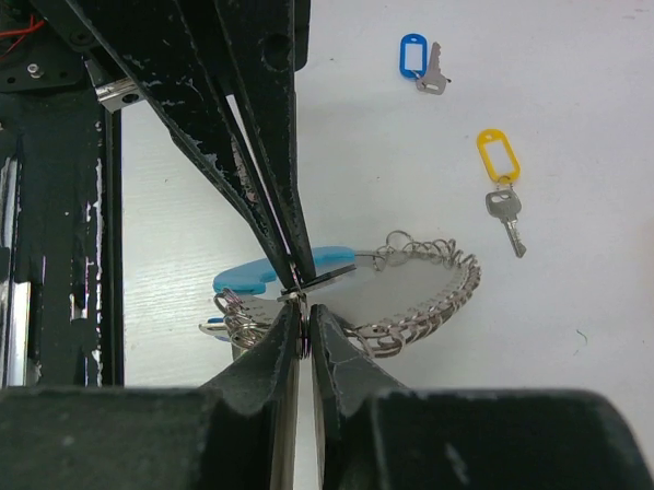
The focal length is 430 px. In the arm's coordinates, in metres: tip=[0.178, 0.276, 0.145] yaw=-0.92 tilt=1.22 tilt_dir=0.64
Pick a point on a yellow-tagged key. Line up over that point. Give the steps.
Yellow-tagged key: pixel (499, 158)
Spot straight below the gripper: (300, 357)
Gap right in the image: about 0.152 m
Gap up in the image: about 0.148 m
Image right, in the arm's axes = (cos(yaw), sin(yaw)) = (cos(-0.92), sin(-0.92)) = (0.606, -0.796)
Image up, in the arm's axes = (-sin(yaw), cos(yaw)) = (0.796, 0.606)
Move = gap right * image right + gap up * image up = 0.152 * (0.606, -0.796) + 0.148 * (0.796, 0.606) = (0.210, -0.031) m
Target = tip + move = (0.178, 0.276) + (0.210, -0.031) = (0.388, 0.245) m
Length of the move = sqrt(0.210^2 + (-0.031)^2) = 0.212 m
Lined up to begin with (within 0.02 m)? 0.212 >= 0.02, so no
